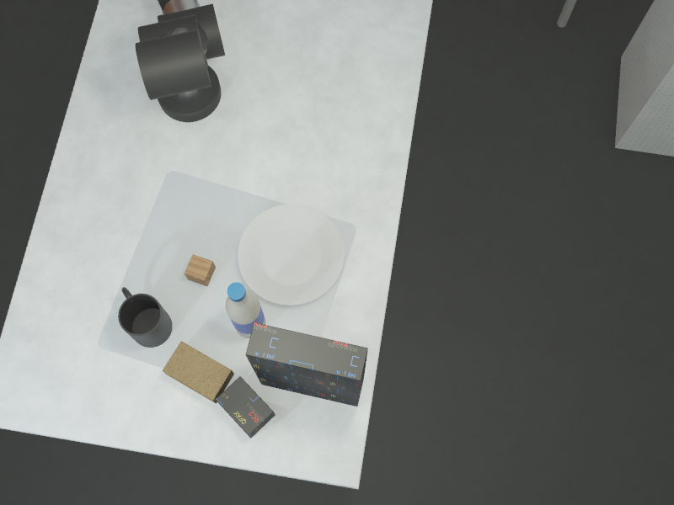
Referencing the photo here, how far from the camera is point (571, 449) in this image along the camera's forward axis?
2174mm

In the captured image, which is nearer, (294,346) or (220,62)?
(294,346)

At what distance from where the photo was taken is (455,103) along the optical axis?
2482 mm

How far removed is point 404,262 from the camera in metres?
2.332

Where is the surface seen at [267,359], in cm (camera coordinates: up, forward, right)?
(-16.7, 133.7, -10.8)

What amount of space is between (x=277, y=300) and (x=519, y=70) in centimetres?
126.0

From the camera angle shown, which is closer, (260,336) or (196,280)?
(260,336)

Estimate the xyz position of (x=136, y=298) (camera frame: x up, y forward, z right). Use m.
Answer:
(-0.084, 1.571, -0.368)

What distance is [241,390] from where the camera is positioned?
155.9 centimetres

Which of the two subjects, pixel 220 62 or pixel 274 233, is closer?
pixel 274 233

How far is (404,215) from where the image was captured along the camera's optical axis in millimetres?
2374

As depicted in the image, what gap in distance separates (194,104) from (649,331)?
52.46 inches

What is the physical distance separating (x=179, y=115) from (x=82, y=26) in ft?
3.316

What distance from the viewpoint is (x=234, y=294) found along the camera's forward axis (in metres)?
1.424

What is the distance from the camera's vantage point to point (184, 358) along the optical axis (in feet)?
5.186

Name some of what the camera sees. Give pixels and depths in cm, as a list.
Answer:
- box (245, 406): 155.0 cm

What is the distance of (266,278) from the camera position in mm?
1666

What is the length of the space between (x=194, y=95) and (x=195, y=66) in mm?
274
